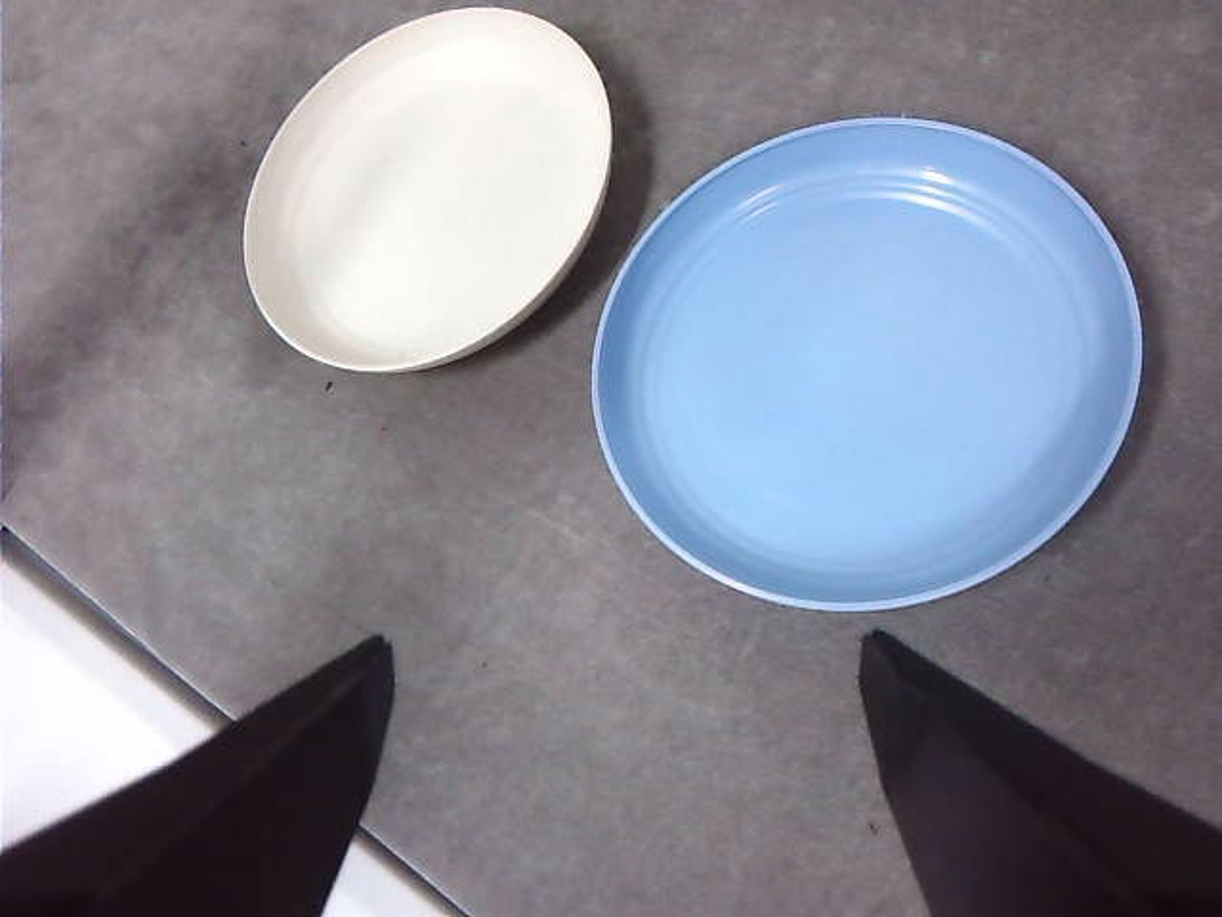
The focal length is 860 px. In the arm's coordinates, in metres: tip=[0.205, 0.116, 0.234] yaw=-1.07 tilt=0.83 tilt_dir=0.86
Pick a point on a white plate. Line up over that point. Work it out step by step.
White plate: at (426, 195)
Where the gripper would land: (836, 755)
Error right in the picture ≈ -0.180 m
Error up in the picture ≈ 0.271 m
Picture right, in the arm's axes = (cos(yaw), sin(yaw)) = (cos(-1.07), sin(-1.07)) = (0.480, -0.877)
Picture up, in the arm's axes = (-sin(yaw), cos(yaw)) = (0.877, 0.480)
Move = error right × picture right + error up × picture up = -0.180 × (0.480, -0.877) + 0.271 × (0.877, 0.480) = (0.151, 0.288) m
Goal = tip + move = (0.205, 0.116) + (0.151, 0.288) = (0.356, 0.404) m
Distance to move = √(0.151² + 0.288²) = 0.325 m
Lined up before the move (within 0.02 m)? 0.325 ≥ 0.02, so no
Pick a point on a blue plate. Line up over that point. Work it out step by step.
Blue plate: at (867, 352)
Where the gripper would land: (836, 755)
Error right in the picture ≈ 0.026 m
Error up in the picture ≈ 0.152 m
Picture right, in the arm's axes = (cos(yaw), sin(yaw)) = (cos(-1.07), sin(-1.07)) = (0.480, -0.877)
Picture up, in the arm's axes = (-sin(yaw), cos(yaw)) = (0.877, 0.480)
Move = error right × picture right + error up × picture up = 0.026 × (0.480, -0.877) + 0.152 × (0.877, 0.480) = (0.146, 0.050) m
Goal = tip + move = (0.205, 0.116) + (0.146, 0.050) = (0.351, 0.166) m
Distance to move = √(0.146² + 0.050²) = 0.154 m
Lined up before the move (within 0.02 m)? 0.154 ≥ 0.02, so no
